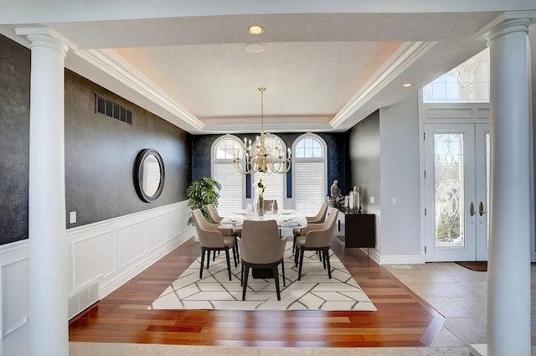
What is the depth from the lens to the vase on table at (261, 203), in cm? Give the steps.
Edges: (260, 194), (260, 216)
Actual size parallel to the image plane: about 37.8 cm
Apparent size = 216 - 194 = 22 px
Focal length: about 290 px
Distance = focal length * actual size / apparent size = 290 * 37.8 / 22 = 498.3 cm
